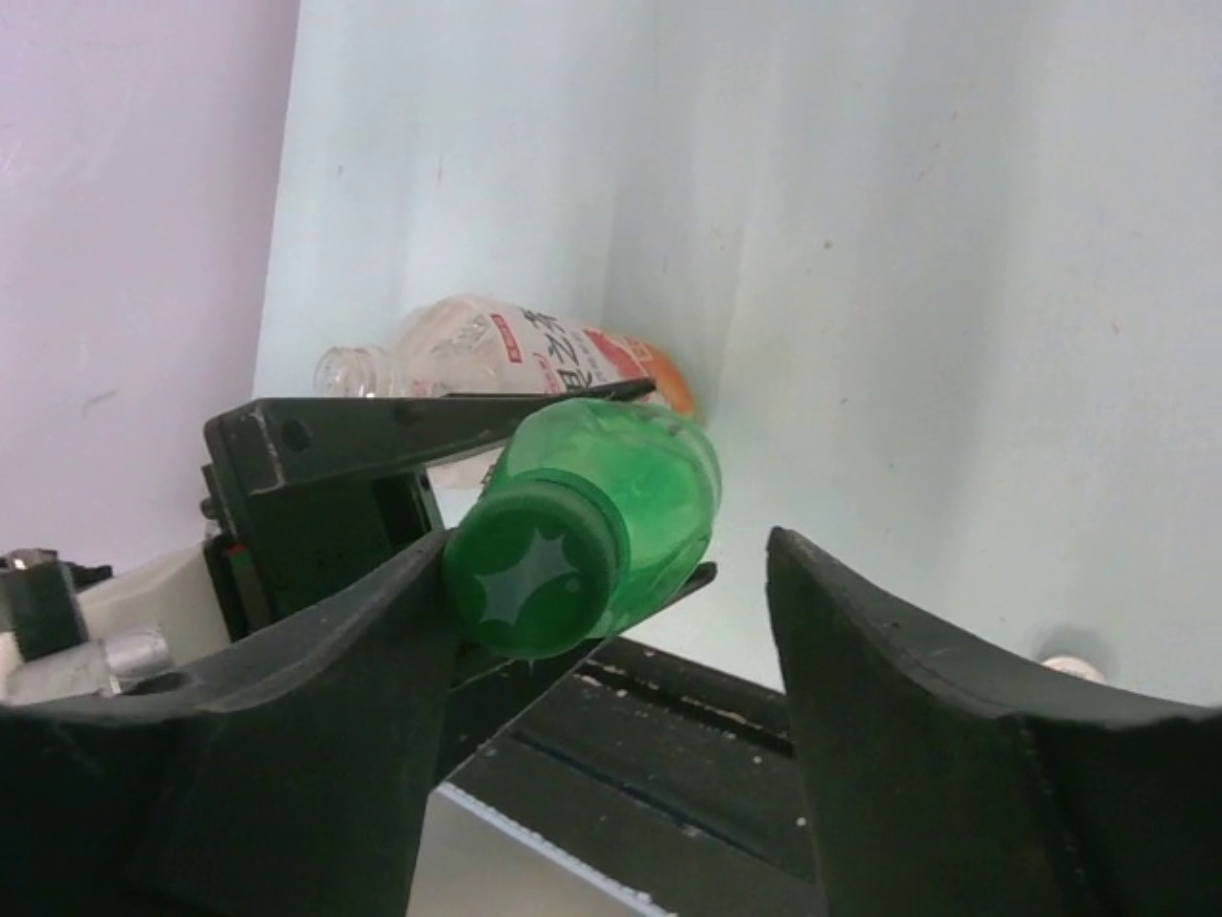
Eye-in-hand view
What translation vector, in centimeters, points from the camera to the green bottle? Axes: x right, y down, z forward.
(-0.5, 1.1, 12.2)
